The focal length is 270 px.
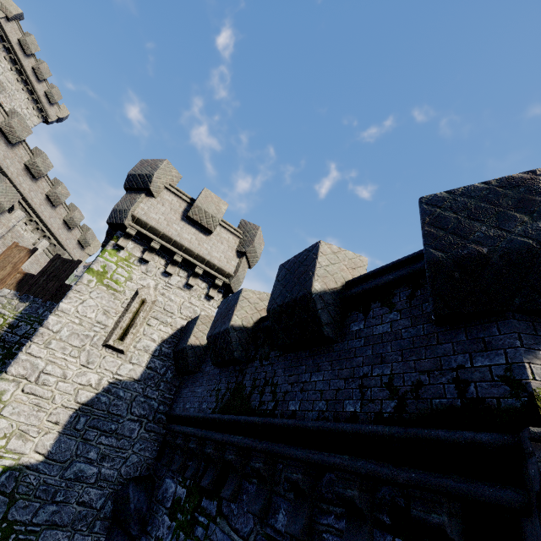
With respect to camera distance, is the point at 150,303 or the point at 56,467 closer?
the point at 56,467

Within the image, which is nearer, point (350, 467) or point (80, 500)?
point (350, 467)

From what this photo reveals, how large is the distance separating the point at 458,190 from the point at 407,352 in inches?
91.4

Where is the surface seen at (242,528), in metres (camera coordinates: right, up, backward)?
(-0.49, -4.49, -4.70)

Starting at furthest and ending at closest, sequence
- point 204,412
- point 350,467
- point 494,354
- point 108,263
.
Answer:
1. point 108,263
2. point 204,412
3. point 350,467
4. point 494,354

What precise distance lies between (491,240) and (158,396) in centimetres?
1004

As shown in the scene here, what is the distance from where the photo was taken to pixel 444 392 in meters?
2.86

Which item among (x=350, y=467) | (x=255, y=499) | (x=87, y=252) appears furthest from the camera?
(x=87, y=252)

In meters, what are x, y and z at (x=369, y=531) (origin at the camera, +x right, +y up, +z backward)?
(1.14, -3.00, -3.11)

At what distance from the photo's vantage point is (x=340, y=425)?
358 centimetres

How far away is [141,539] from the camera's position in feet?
23.6

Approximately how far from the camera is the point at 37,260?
20.0 m

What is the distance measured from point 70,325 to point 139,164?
7223 millimetres

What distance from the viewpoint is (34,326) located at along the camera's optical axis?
10.1 m

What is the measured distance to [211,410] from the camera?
22.2ft

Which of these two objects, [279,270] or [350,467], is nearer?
[350,467]

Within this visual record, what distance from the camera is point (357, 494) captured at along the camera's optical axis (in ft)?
10.5

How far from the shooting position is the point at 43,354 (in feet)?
26.1

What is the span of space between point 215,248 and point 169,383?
577 centimetres

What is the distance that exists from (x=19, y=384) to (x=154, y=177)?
8.19 meters

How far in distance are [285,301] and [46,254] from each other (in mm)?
23113

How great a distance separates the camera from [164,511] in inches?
276

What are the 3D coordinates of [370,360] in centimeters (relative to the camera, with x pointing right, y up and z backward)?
(141, -127, -380)
